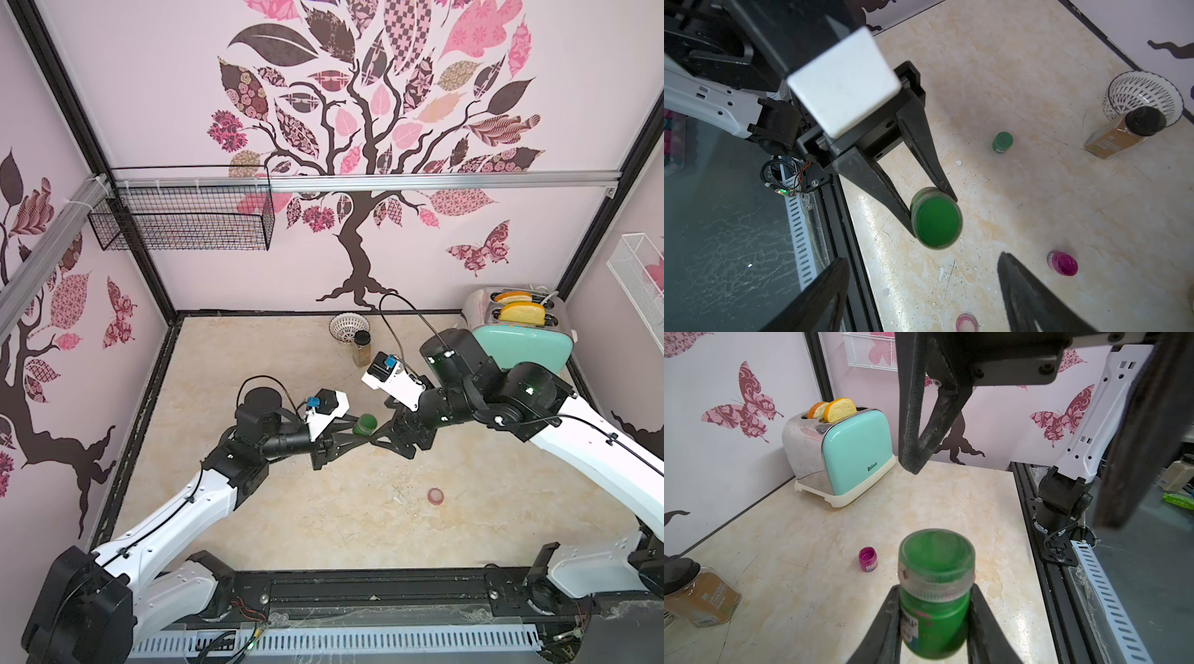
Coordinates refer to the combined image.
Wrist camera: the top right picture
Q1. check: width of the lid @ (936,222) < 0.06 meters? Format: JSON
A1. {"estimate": true}

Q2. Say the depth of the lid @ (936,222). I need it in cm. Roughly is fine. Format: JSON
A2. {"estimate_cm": 12}

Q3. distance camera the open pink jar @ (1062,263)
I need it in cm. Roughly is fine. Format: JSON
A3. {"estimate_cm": 31}

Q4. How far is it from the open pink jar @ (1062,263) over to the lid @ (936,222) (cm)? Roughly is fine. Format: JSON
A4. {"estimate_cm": 32}

